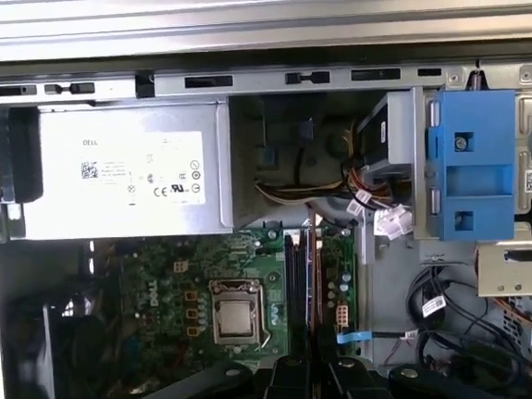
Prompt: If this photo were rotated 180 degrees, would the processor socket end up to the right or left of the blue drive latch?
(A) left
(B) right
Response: (B) right

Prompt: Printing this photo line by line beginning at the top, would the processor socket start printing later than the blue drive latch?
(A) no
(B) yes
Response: (B) yes

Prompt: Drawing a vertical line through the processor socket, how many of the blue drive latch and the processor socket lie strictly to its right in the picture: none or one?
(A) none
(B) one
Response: (B) one

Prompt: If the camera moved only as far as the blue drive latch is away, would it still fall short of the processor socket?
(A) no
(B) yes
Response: (B) yes

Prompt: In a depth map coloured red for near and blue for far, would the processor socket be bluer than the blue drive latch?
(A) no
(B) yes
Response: (B) yes

